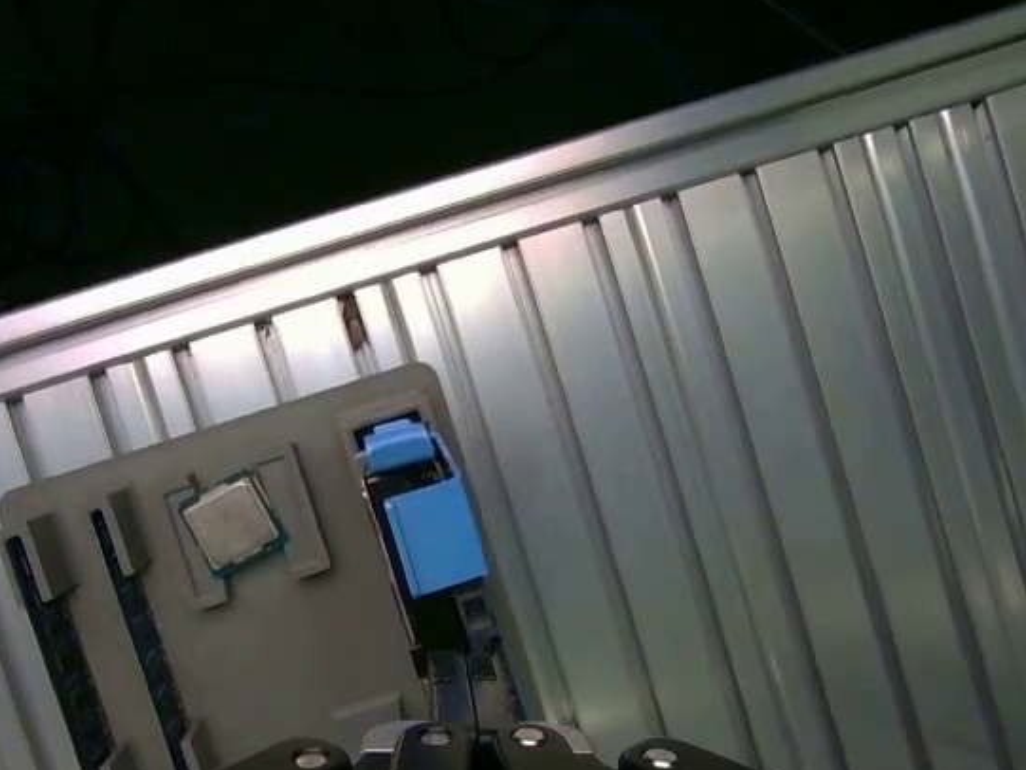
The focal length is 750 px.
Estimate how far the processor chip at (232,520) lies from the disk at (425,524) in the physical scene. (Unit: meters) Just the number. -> 0.161
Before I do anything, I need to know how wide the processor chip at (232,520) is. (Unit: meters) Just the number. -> 0.035
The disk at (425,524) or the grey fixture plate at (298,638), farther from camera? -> grey fixture plate
